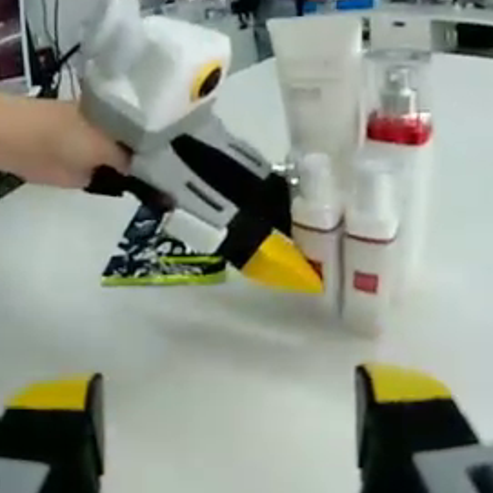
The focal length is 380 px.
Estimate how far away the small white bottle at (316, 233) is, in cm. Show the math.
True size ≈ 2.7 cm
Endpoints: (293, 233), (341, 233)
Size in pixels = 341 - 293 = 48 px
Depth = focal length × true size / size in pixels = 380 × 2.7 / 48 = 21.4 cm
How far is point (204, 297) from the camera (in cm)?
28.9
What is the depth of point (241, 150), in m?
0.254
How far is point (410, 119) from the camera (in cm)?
19.2
